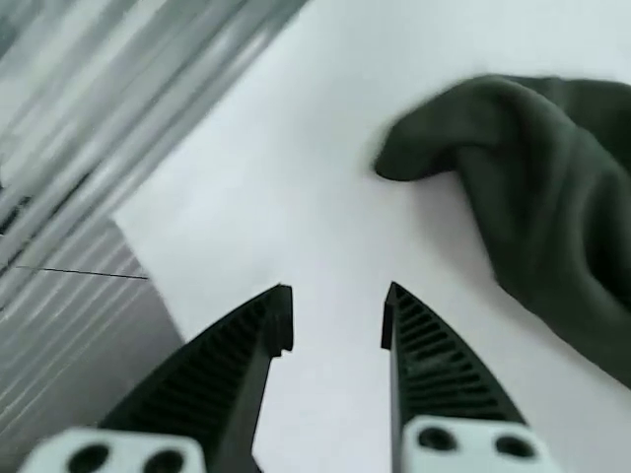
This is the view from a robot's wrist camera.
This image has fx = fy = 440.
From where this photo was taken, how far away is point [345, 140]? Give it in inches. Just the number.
9.5
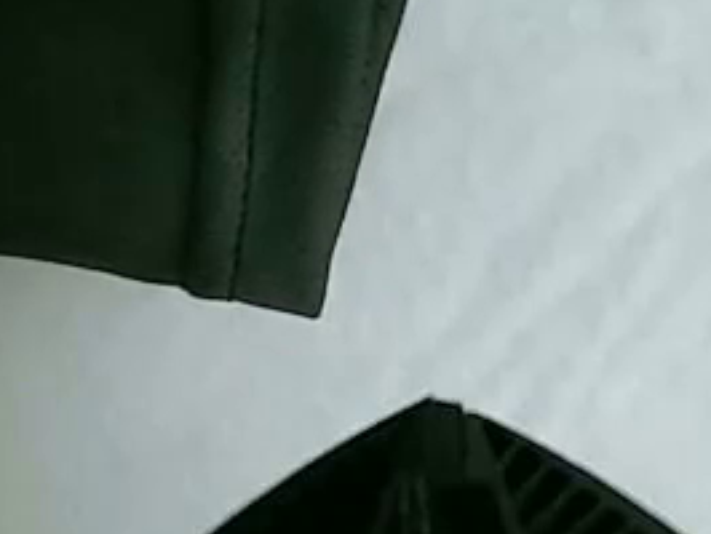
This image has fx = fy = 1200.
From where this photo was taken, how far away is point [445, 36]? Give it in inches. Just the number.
6.0
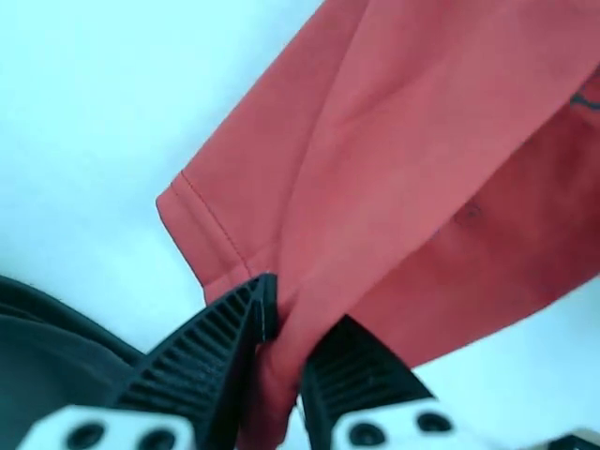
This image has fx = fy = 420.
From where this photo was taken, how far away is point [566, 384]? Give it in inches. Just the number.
9.3
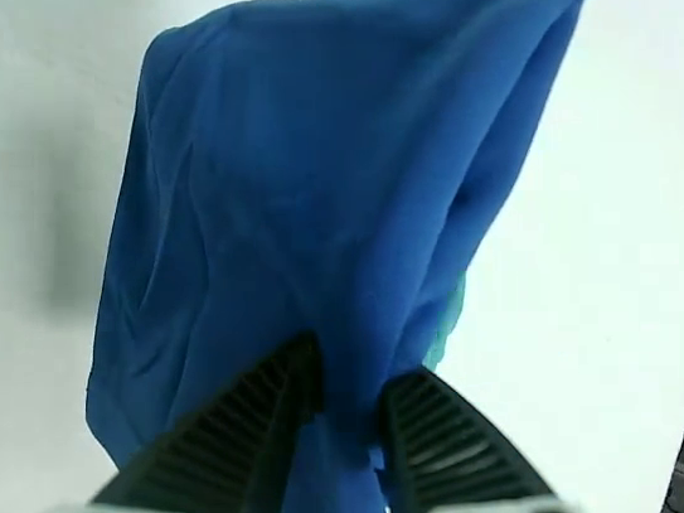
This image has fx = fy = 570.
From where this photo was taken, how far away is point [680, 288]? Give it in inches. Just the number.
16.3
